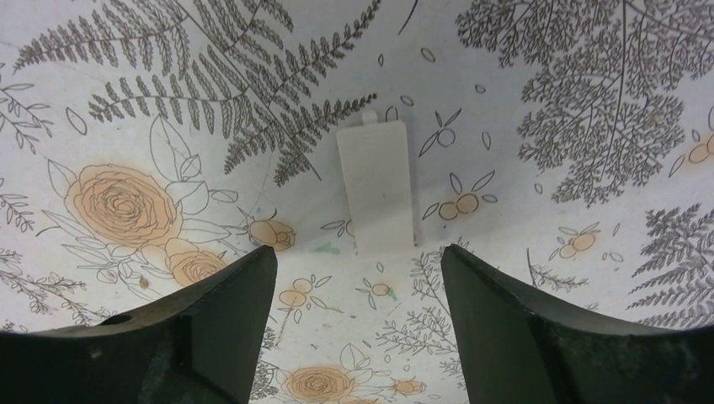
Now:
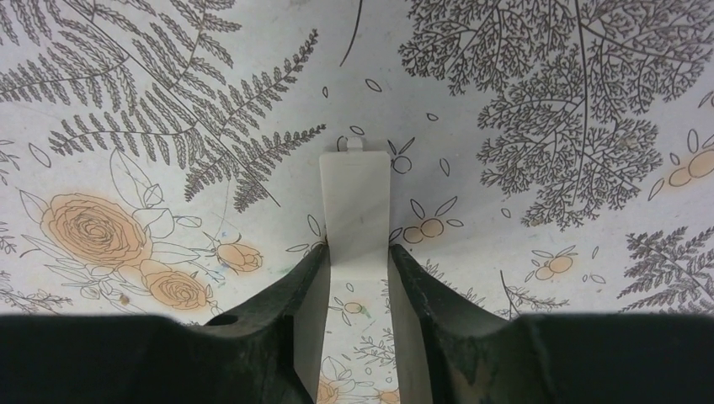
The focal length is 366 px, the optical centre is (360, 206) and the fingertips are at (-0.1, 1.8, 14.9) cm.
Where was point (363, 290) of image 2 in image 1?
[393, 270]
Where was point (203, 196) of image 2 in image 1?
[243, 168]
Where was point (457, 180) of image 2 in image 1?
[496, 154]
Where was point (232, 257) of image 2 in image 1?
[265, 236]
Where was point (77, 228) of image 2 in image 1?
[104, 203]
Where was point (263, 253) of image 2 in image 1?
[296, 231]
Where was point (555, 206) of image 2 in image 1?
[584, 182]
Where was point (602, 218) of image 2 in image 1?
[626, 194]
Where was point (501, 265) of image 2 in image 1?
[528, 243]
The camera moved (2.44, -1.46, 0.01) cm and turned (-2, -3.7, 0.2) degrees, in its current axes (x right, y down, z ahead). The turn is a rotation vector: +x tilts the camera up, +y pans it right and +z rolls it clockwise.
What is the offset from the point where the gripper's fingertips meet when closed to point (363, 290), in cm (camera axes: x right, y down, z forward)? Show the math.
Same point in image 1: (393, 270)
Lens distortion: small
Corrected for the turn = (393, 270) rotated by (2, 3.7, -0.2) degrees = (417, 257)
Shift in x = 417 - 363 = 54 px
Pixels from centre = 417 - 360 = 57 px
Depth = (focal length * move right - pixels from centre * move ahead) / shift = (366 * 2.44 - 57 * 0.01) / 54 = (893.04 - 0.57) / 54 = 892.47 / 54 = 16.5 cm
Right of the camera = (x - centre x) * depth / focal length = (363 - 360) * 16.5 / 366 = 0.1 cm
Down from the camera = (y - centre y) * depth / focal length = (290 - 206) * 16.5 / 366 = 3.8 cm
From the fingertips = (right, down, depth) - fingertips = (0.1, 3.8, 16.5) - (-0.1, 1.8, 14.9) = (0.2, 2.0, 1.6) cm
Between the fingers? no
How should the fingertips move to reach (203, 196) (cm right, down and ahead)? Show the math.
Same point in image 1: (243, 168)
Lens distortion: small
Corrected for the turn = (243, 168) rotated by (2, 3.7, -0.2) degrees = (268, 156)
Shift in x = 268 - 203 = 65 px
Pixels from centre = 268 - 360 = -92 px
Depth = (focal length * move right - pixels from centre * move ahead) / shift = (366 * 2.44 - (-92) * 0.01) / 65 = (893.04 - (-0.92)) / 65 = 893.96 / 65 = 13.8 cm
Right of the camera = (x - centre x) * depth / focal length = (203 - 360) * 13.8 / 366 = -5.9 cm
Down from the camera = (y - centre y) * depth / focal length = (196 - 206) * 13.8 / 366 = -0.4 cm
From the fingertips = (right, down, depth) - fingertips = (-5.9, -0.4, 13.8) - (-0.1, 1.8, 14.9) = (-5.8, -2.2, -1.1) cm
Between the fingers? no
